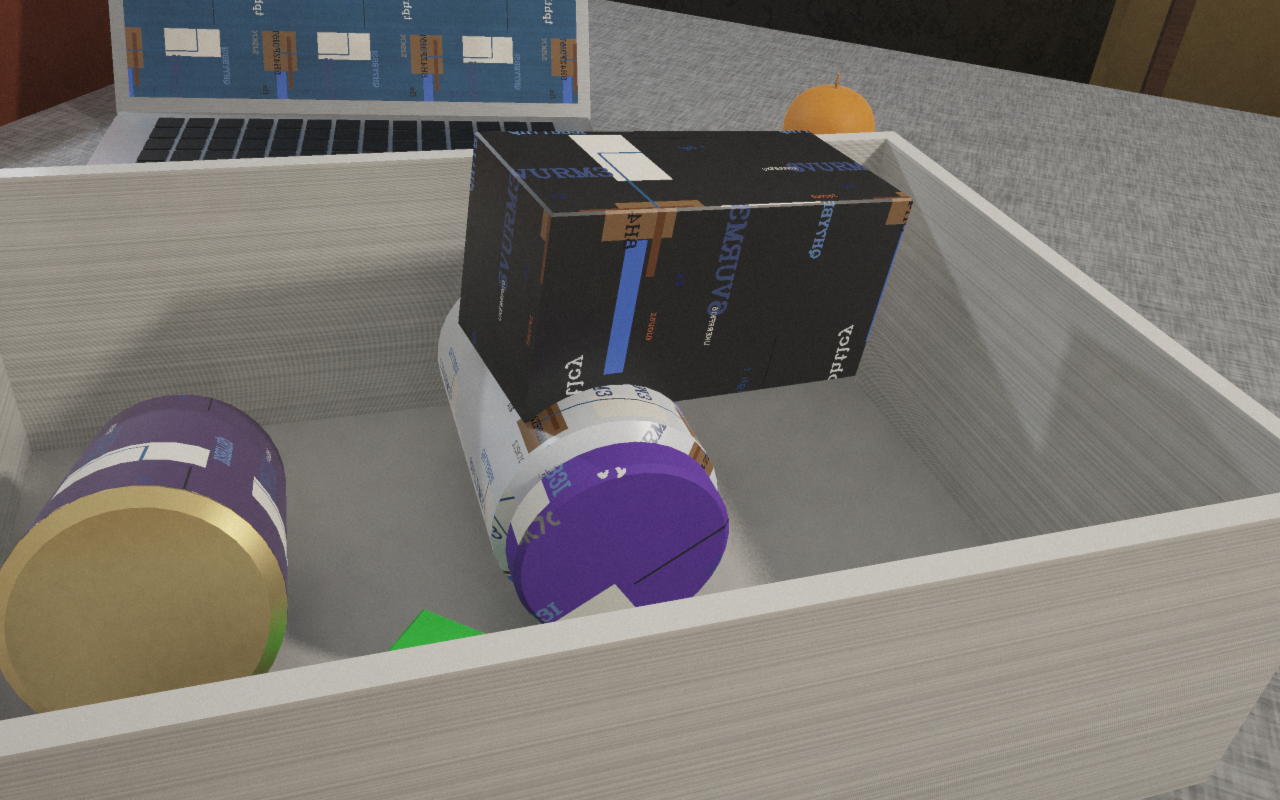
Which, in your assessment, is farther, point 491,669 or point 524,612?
point 524,612

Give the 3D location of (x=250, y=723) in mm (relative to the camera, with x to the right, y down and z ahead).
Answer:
(-71, 59, 192)

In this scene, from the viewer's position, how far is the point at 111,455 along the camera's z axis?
0.28m

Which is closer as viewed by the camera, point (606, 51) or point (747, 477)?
point (747, 477)

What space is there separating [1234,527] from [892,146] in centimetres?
25.0

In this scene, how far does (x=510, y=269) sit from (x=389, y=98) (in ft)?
1.53

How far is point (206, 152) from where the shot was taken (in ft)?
2.15

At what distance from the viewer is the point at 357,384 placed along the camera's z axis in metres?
0.45

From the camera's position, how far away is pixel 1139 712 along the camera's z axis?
297 mm

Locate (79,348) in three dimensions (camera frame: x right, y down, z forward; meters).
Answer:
(-0.217, -0.020, 0.404)

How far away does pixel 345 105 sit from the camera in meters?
0.73

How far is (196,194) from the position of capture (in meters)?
0.39

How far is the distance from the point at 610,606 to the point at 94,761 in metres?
0.17

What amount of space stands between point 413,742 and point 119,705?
5.4 centimetres

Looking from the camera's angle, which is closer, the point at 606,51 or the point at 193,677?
the point at 193,677

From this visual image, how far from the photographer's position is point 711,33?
1.01m

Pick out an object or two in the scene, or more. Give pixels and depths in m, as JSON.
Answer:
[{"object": "jar", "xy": [586, 491], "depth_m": 0.303}]

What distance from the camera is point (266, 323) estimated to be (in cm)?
42.2
